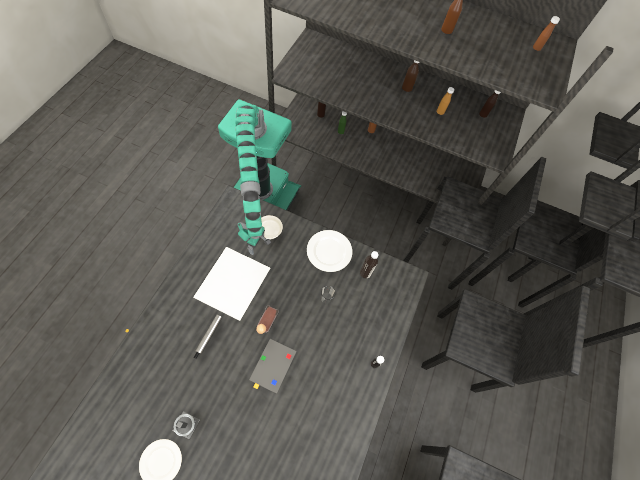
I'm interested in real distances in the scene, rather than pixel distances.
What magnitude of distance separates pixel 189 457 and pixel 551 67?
2.537 meters

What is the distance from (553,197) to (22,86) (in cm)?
448.9

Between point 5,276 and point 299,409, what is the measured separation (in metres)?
2.393

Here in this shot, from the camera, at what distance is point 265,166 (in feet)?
8.810

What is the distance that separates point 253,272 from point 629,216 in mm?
1839

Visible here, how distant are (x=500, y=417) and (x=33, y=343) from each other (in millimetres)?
3161

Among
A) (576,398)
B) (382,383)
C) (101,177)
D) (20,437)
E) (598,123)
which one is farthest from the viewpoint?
(101,177)

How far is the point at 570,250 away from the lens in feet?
8.213

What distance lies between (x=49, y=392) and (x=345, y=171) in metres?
2.665

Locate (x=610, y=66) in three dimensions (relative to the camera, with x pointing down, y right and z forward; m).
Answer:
(-1.005, 1.683, 2.278)

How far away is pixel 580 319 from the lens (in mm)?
1888

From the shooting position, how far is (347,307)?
2111 millimetres

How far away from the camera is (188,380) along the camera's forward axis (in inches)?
74.32

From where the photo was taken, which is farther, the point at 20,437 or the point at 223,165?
the point at 223,165

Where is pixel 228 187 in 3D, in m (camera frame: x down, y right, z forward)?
(-0.318, -0.554, 2.381)

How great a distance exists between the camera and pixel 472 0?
214.1 centimetres

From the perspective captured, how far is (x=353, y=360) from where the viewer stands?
199.1 centimetres

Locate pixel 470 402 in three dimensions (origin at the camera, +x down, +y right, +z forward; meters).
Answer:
(1.105, 1.023, 2.674)

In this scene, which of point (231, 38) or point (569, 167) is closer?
point (569, 167)

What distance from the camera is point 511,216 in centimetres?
227.6

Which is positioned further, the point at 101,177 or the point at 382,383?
the point at 101,177

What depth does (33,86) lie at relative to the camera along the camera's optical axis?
334.1 cm

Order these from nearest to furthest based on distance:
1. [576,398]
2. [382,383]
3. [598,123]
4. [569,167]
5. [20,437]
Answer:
[382,383]
[598,123]
[20,437]
[576,398]
[569,167]
